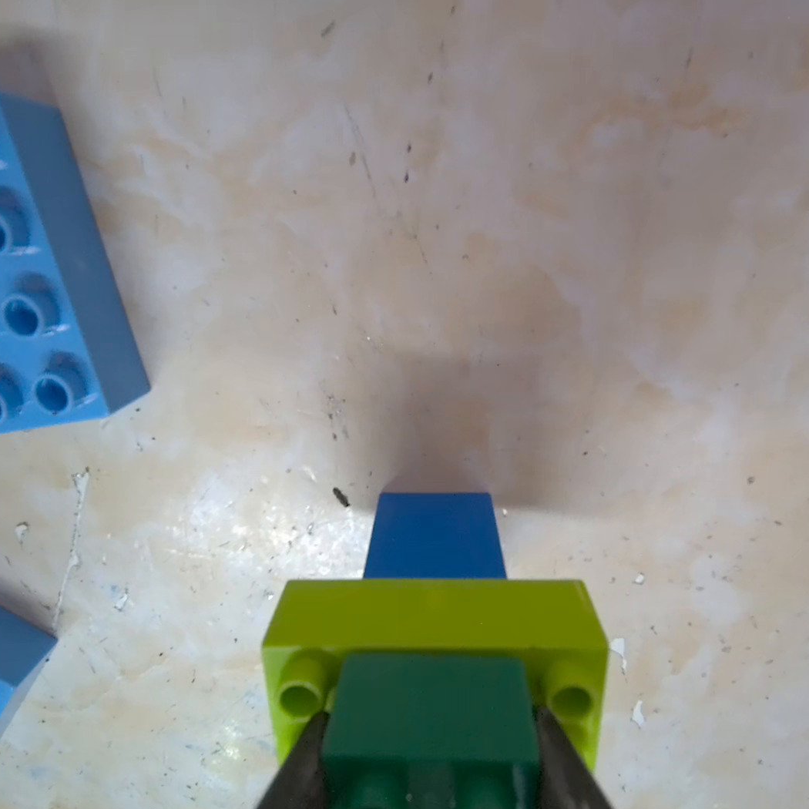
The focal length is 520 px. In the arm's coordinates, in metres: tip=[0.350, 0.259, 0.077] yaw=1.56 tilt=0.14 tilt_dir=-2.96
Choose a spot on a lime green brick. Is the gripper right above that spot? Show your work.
Lime green brick: pixel (434, 619)
Where the gripper would land: (432, 740)
Error right in the picture ≈ 0.000 m
Error up in the picture ≈ 0.024 m
Picture right, in the arm's axes = (cos(yaw), sin(yaw)) = (cos(1.56), sin(1.56)) = (0.011, 1.000)
Picture up, in the arm's axes = (-sin(yaw), cos(yaw)) = (-1.000, 0.011)
Move = error right × picture right + error up × picture up = 0.000 × (0.011, 1.000) + 0.024 × (-1.000, 0.011) = (-0.024, 0.000) m
Goal = tip + move = (0.350, 0.259) + (-0.024, 0.000) = (0.326, 0.259) m
Distance to move = √((-0.024)² + 0.000²) = 0.024 m
Lined up (within 0.02 m)? 0.024 ≥ 0.02, so no
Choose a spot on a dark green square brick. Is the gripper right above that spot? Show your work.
Dark green square brick: pixel (431, 786)
Where the gripper would land: (432, 740)
Error right in the picture ≈ 0.000 m
Error up in the picture ≈ 0.015 m, after correcting for the viewing angle (in raw pixels, the point is below the landing spot)
Picture right, in the arm's axes = (cos(yaw), sin(yaw)) = (cos(1.56), sin(1.56)) = (0.011, 1.000)
Picture up, in the arm's axes = (-sin(yaw), cos(yaw)) = (-1.000, 0.011)
Move = error right × picture right + error up × picture up = 0.000 × (0.011, 1.000) + 0.015 × (-1.000, 0.011) = (-0.015, 0.000) m
Goal = tip + move = (0.350, 0.259) + (-0.015, 0.000) = (0.335, 0.259) m
Distance to move = √((-0.015)² + 0.000²) = 0.015 m
Lined up (within 0.02 m)? 0.015 < 0.02, so yes
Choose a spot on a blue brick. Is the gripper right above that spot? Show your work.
Blue brick: pixel (436, 534)
Where the gripper would land: (432, 740)
Error right in the picture ≈ 0.000 m
Error up in the picture ≈ 0.018 m
Picture right, in the arm's axes = (cos(yaw), sin(yaw)) = (cos(1.56), sin(1.56)) = (0.011, 1.000)
Picture up, in the arm's axes = (-sin(yaw), cos(yaw)) = (-1.000, 0.011)
Move = error right × picture right + error up × picture up = 0.000 × (0.011, 1.000) + 0.018 × (-1.000, 0.011) = (-0.018, 0.000) m
Goal = tip + move = (0.350, 0.259) + (-0.018, 0.000) = (0.332, 0.259) m
Distance to move = √((-0.018)² + 0.000²) = 0.018 m
Lined up (within 0.02 m)? 0.018 < 0.02, so yes
